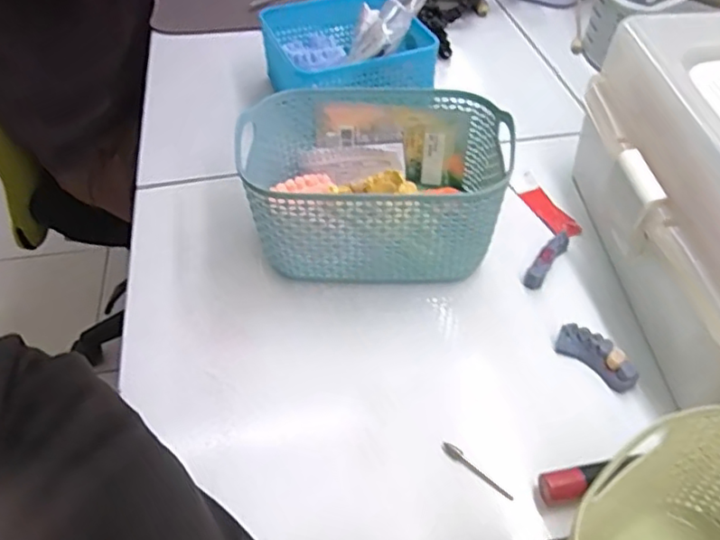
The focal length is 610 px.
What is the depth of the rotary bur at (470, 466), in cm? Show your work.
Endpoints: (442, 444), (513, 499)
Real span ~ 4.8 cm
Apparent span = sqrt((513 - 442)**2 + (499 - 444)**2) = 90 px
Depth = focal length * real span / apparent span = 610 * 4.8 / 90 = 32.5 cm
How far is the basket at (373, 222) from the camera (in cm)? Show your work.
Endpoints: (236, 168), (513, 168)
Real span ~ 19.1 cm
Apparent span = 513 - 236 = 277 px
Depth = focal length * real span / apparent span = 610 * 19.1 / 277 = 42.1 cm
